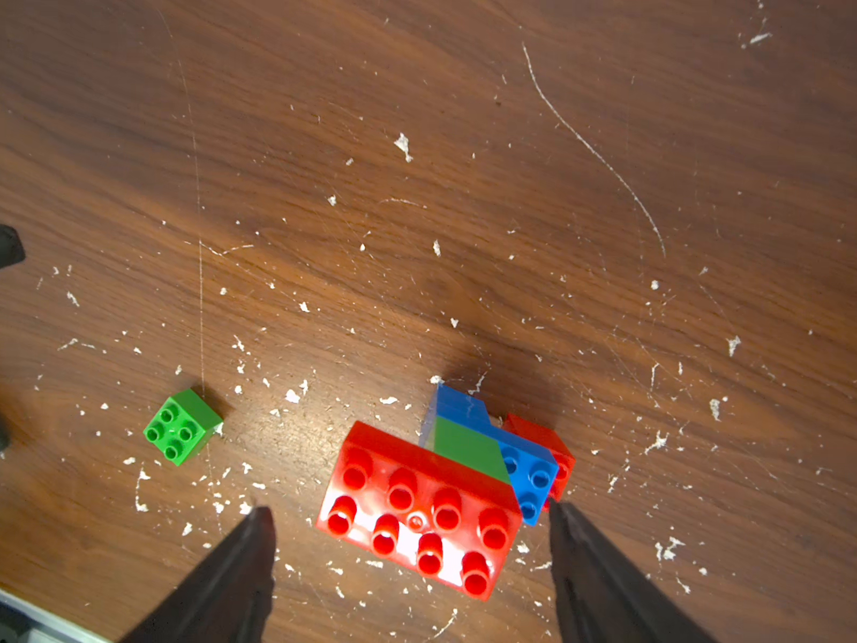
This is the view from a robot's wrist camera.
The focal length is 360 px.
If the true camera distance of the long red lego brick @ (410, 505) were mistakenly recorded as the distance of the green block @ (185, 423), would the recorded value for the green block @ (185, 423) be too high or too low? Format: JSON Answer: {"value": "too low"}
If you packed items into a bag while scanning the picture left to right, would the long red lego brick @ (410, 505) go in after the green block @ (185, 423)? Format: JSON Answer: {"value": "yes"}
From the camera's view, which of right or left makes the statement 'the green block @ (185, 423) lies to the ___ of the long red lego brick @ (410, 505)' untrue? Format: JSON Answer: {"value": "right"}
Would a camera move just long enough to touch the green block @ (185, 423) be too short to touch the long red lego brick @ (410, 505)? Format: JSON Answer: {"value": "no"}
